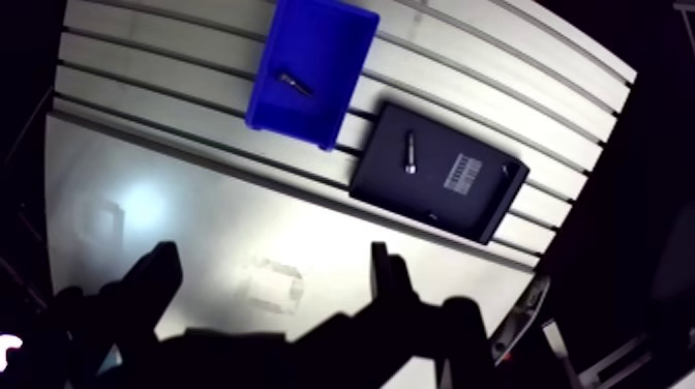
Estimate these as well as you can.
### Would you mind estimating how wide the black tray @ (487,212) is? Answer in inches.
5in

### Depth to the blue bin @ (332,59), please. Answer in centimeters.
45cm

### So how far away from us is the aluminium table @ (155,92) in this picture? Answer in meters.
0.47m

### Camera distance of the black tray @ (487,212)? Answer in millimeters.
526mm

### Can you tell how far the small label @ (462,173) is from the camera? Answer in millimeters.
506mm

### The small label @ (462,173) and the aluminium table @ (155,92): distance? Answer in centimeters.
42cm

